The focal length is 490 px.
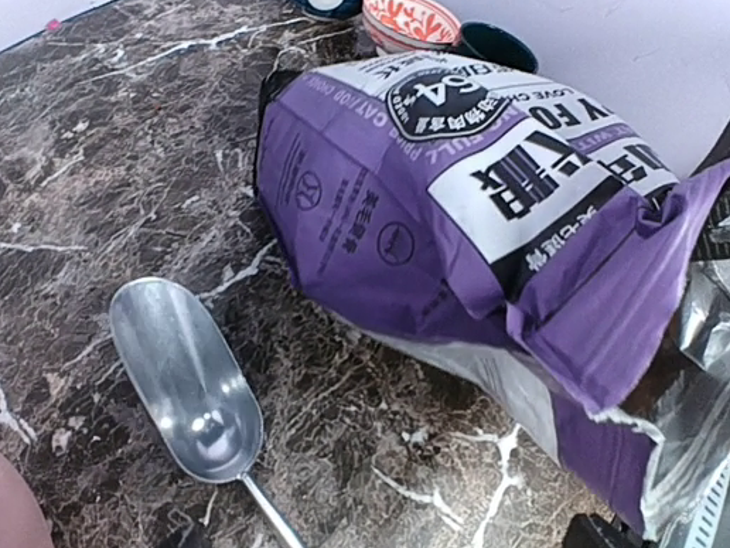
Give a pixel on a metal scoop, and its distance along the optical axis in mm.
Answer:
[188,383], 237 mm

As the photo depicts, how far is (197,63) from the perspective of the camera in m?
0.426

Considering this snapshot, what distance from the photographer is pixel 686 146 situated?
541 mm

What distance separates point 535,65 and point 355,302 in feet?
1.167

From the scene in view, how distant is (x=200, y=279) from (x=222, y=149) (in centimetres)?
12.3

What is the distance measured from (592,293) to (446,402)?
20.5cm

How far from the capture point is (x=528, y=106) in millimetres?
205

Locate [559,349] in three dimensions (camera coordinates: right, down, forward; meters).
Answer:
(0.056, 0.021, 0.132)

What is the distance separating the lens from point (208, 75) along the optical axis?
1.380ft

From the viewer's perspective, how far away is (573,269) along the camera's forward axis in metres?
0.146

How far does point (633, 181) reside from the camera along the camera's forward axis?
0.174 m

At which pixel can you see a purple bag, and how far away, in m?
[408, 221], 0.204 m

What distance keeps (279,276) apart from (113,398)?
139 mm

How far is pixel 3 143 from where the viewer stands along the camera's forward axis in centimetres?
32.0

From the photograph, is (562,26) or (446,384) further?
(562,26)

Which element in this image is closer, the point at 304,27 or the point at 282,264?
the point at 282,264

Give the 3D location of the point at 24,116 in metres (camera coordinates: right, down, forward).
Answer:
(-0.298, -0.140, 0.339)

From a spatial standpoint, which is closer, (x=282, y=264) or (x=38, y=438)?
(x=38, y=438)

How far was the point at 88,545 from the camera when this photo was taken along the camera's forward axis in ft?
0.692
